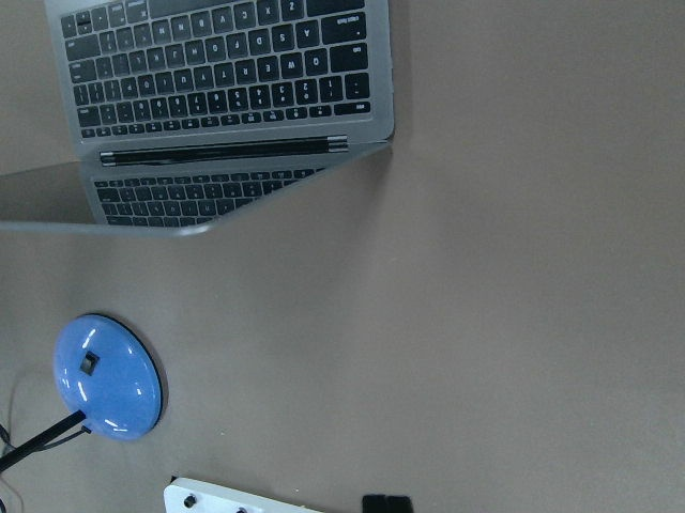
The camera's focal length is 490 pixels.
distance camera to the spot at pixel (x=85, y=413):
52 cm
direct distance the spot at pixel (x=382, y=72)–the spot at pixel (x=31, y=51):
34 cm
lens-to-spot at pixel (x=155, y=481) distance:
54 cm
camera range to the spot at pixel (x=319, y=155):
34 cm
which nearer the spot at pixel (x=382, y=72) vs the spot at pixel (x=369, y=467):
the spot at pixel (x=382, y=72)
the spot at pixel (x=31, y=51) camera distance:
45 cm
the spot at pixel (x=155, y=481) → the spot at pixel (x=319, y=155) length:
42 cm
